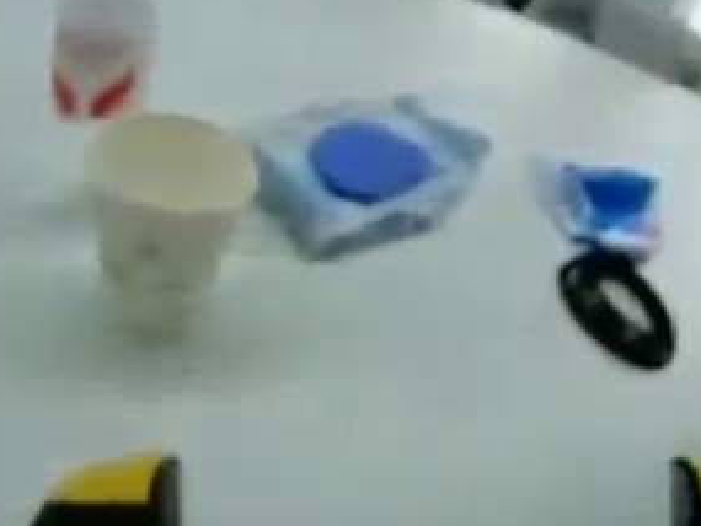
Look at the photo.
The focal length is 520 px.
Tell me the distance from the camera to the paper cup at x=173, y=202. Answer in a sentence.
Answer: The paper cup at x=173, y=202 sits about 0.185 m away.
Between the surface at x=227, y=163 and the blue tissue packet at x=608, y=197, which is nearer the lens? Answer in a sentence.
Answer: The surface at x=227, y=163 is nearer.
Which has the larger depth value, the surface at x=343, y=261 or the white table at x=350, y=458? Answer in a sentence.
Answer: The more distant is the surface at x=343, y=261.
distance the paper cup at x=173, y=202 and the surface at x=343, y=261
Answer in a sentence.
Answer: I get 0.142 m.
Camera-to-surface at x=70, y=463 range? Answer in a sentence.
Answer: It's about 0.176 m away.
For this image, determine the depth of the surface at x=350, y=141. Answer in a sentence.
Answer: It's about 0.386 m away.
